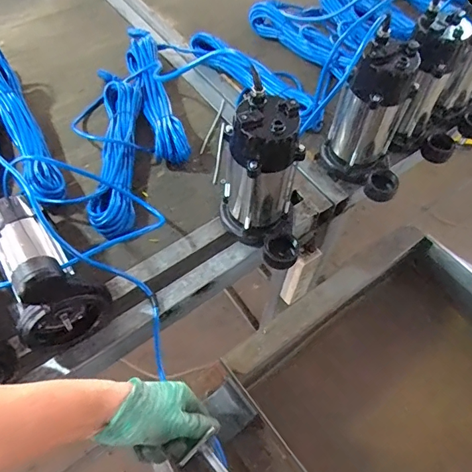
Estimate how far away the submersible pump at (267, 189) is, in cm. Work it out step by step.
Endpoints: (276, 95), (270, 267)
Physical size ≈ 25.1 cm
Size in the image = √((276 − 270)² + (267 − 95)²) = 172 px
Focal length ≈ 430 px
Distance = focal length × physical size / size in the image = 430 × 25.1 / 172 = 62.8 cm
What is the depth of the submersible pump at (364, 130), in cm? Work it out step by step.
Endpoints: (393, 39), (365, 194)
Physical size ≈ 26.0 cm
Size in the image = √((393 − 365)² + (194 − 39)²) = 158 px
Distance = focal length × physical size / size in the image = 430 × 26.0 / 158 = 70.8 cm
